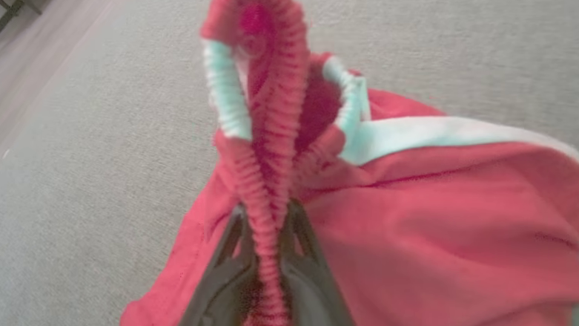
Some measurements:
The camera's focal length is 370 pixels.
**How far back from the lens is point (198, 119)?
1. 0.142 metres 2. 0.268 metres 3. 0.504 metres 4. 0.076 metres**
2

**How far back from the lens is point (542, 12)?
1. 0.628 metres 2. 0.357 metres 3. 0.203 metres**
3

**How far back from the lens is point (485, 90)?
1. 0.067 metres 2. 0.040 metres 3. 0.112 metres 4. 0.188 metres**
4

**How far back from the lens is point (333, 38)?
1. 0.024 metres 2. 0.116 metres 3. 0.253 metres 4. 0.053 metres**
3

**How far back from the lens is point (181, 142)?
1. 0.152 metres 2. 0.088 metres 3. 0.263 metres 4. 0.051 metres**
3

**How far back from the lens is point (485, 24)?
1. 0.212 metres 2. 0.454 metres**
1

